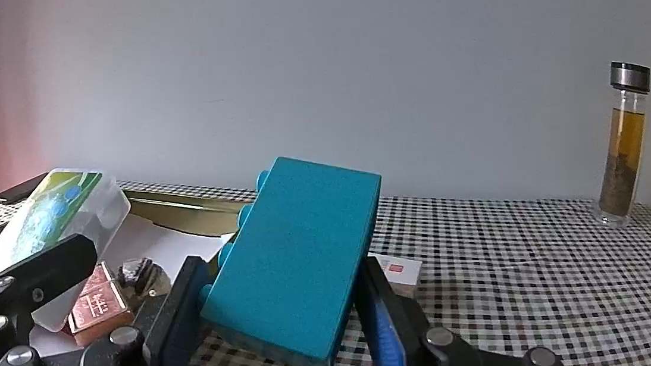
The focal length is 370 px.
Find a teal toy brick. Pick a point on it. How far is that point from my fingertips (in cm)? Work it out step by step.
Where the fingertips would meet: at (281, 270), depth ≈ 12.9 cm
Teal toy brick: at (279, 299), depth ≈ 9.4 cm
Ahead = object depth − fingertip depth = 9.4 − 12.9 = -3.5 cm
Right of the fingertips ≈ -0.1 cm
Down from the fingertips ≈ -0.2 cm
Total distance = √(ahead² + right² + down²) = √((-3.5)² + (-0.1)² + (-0.2)²) = 3.5 cm
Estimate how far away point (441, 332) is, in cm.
7.4
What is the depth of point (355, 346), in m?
0.23
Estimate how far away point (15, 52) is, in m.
0.67
